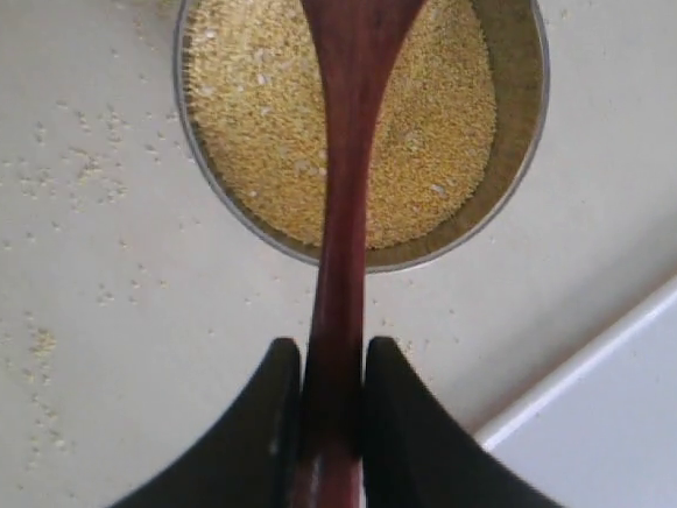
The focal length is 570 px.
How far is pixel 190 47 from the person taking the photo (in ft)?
0.644

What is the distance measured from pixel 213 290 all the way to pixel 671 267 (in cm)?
25.0

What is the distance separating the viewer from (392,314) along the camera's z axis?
29.0cm

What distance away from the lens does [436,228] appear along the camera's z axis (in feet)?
0.763

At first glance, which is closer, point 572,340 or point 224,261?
point 224,261

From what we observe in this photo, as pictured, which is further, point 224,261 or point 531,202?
point 531,202

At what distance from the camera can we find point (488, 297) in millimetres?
301

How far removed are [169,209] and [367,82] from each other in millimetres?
169

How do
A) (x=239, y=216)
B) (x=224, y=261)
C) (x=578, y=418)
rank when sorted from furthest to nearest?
(x=578, y=418), (x=224, y=261), (x=239, y=216)

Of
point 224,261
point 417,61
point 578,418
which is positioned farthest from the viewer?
point 578,418

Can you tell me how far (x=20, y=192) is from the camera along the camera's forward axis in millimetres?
239

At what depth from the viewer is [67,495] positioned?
26.8 cm

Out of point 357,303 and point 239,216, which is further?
point 239,216

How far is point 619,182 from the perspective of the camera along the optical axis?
0.307m

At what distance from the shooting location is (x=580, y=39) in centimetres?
28.6

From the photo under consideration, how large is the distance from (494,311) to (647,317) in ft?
0.285

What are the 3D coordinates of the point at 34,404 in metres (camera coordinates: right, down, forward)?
(-0.133, 0.066, 0.257)

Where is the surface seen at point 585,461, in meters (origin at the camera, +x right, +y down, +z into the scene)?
(0.139, 0.116, 0.333)

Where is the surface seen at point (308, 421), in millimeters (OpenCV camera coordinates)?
(-5, 29, 101)

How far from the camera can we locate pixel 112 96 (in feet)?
0.787

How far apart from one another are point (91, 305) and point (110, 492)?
89mm

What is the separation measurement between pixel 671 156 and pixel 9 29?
0.323 metres
